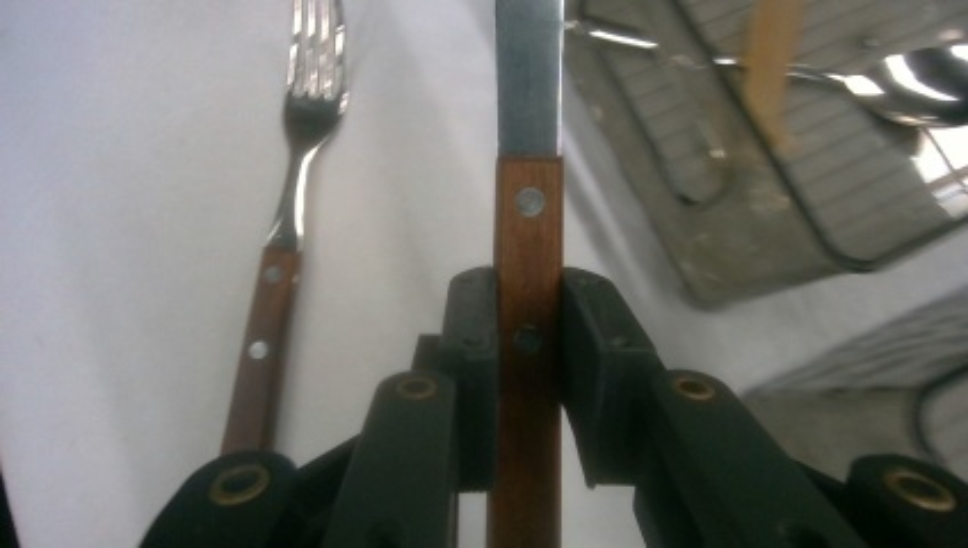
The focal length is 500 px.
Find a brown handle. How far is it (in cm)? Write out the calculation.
Pixel: (249, 428)
Edge pixels: (243, 349), (284, 357)
Size in pixels = sqrt((284 - 243)^2 + (357 - 349)^2) = 42 px
Physical size ≈ 1.4 cm
Distance = focal length * physical size / size in pixels = 500 * 1.4 / 42 = 16.7 cm
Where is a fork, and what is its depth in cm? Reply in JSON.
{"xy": [318, 97], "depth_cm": 20.2}
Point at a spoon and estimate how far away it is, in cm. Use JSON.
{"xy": [912, 85], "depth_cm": 19.5}
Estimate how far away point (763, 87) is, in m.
0.20
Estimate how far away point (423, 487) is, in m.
0.05
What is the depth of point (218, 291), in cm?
18.3
